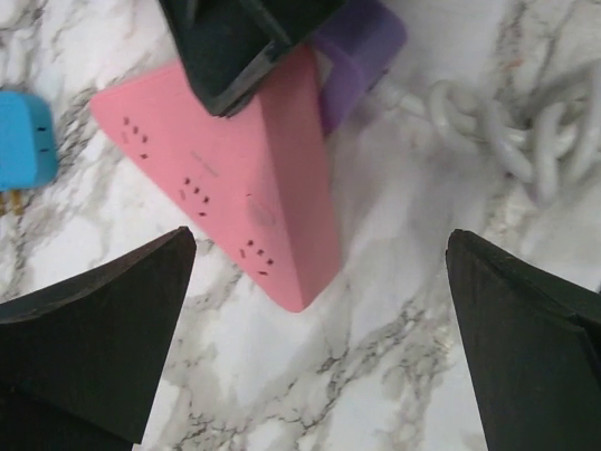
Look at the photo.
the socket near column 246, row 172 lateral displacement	Left: 31 mm.
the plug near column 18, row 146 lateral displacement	Left: 179 mm.
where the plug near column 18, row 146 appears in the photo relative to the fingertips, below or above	Above.
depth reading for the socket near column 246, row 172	172 mm.
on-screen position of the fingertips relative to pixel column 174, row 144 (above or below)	Below.
